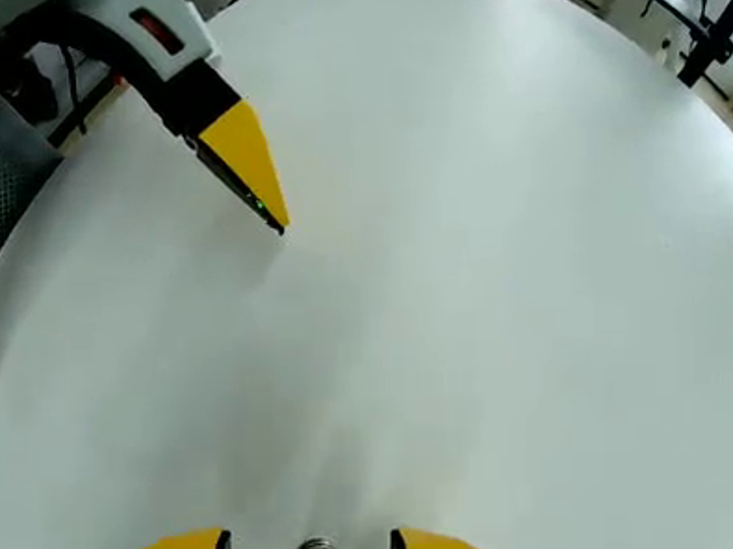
depth reading for the surface at x=550, y=102 = 24.0 cm
depth reading for the surface at x=555, y=162 = 21.2 cm
depth reading for the surface at x=592, y=104 = 25.4 cm
depth reading for the surface at x=182, y=457 = 12.1 cm
depth reading for the surface at x=52, y=418 = 11.6 cm
depth reading for the surface at x=444, y=505 = 12.7 cm
depth reading for the surface at x=624, y=206 = 21.0 cm
distance from the surface at x=592, y=104 to the surface at x=555, y=162 = 10.6 cm
